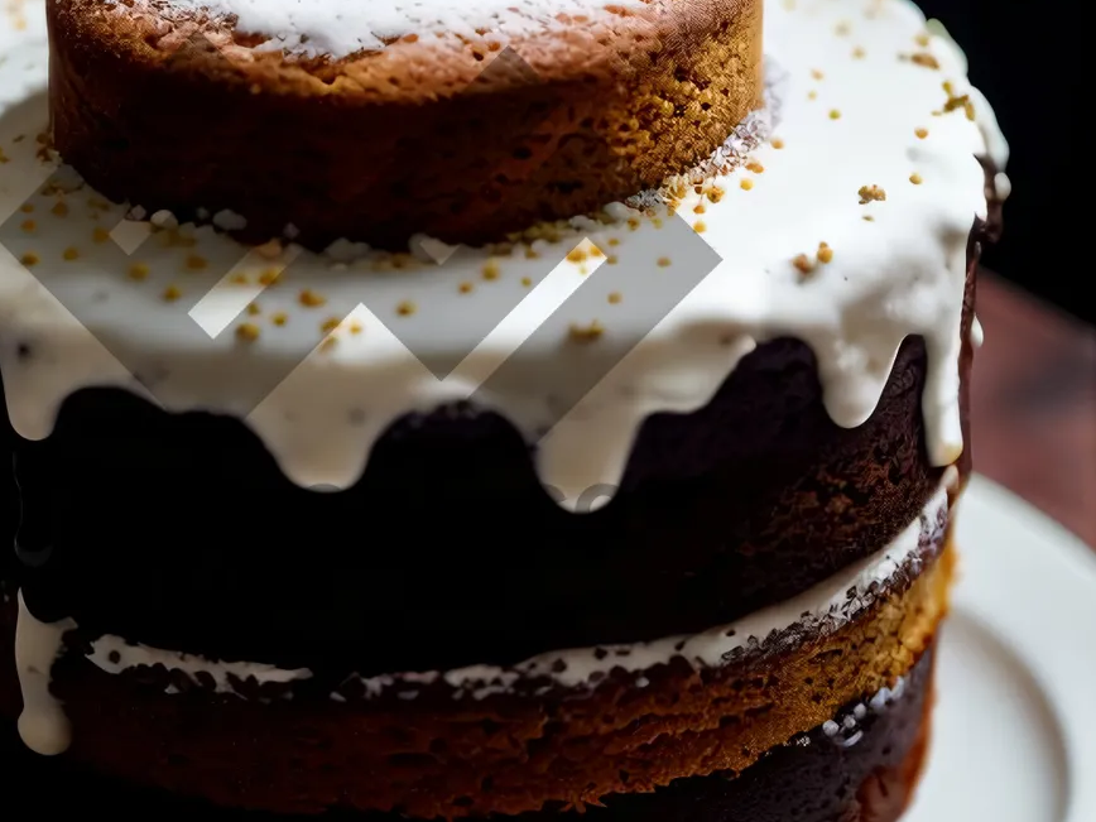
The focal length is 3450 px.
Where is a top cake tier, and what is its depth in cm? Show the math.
Position in the image: (400, 53)
Endpoints: (56, 71), (758, 41)
Size in pixels = √((758 − 56)² + (71 − 41)²) = 703 px
True size ≈ 11.2 cm
Distance = focal length × true size ÷ size in pixels = 3450 × 11.2 ÷ 703 = 55.0 cm
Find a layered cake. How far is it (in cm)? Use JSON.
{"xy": [424, 363], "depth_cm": 52.3}
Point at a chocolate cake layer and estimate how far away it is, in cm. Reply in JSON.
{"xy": [403, 518], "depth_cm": 52.8}
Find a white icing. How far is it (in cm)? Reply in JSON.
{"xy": [490, 332], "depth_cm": 52.7}
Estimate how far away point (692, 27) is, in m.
0.555
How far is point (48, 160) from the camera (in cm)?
58.3
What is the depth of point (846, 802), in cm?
58.3
